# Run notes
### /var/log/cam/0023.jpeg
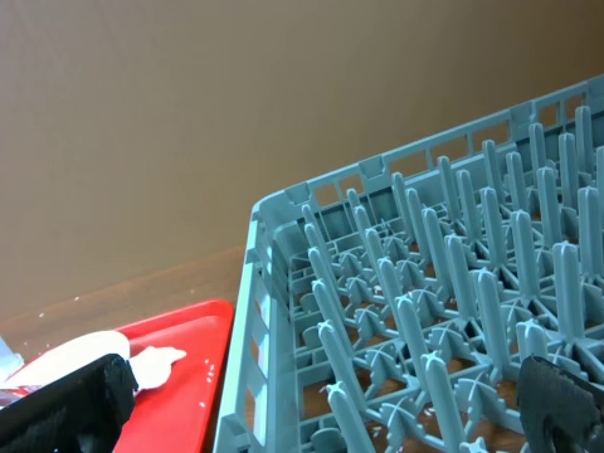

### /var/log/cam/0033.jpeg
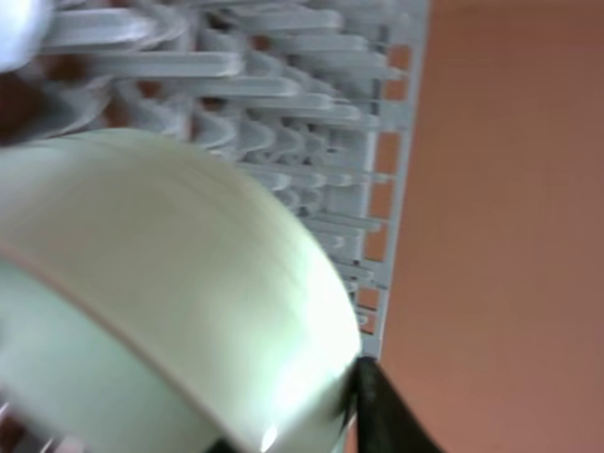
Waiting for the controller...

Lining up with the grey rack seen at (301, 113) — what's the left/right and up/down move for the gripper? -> The end effector points straight at the grey rack seen at (301, 113) after shifting 0.022 m left and 0.008 m up.
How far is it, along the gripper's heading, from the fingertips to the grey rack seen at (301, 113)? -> The approach depth from the fingertips to the grey rack seen at (301, 113) is about 0.312 m.
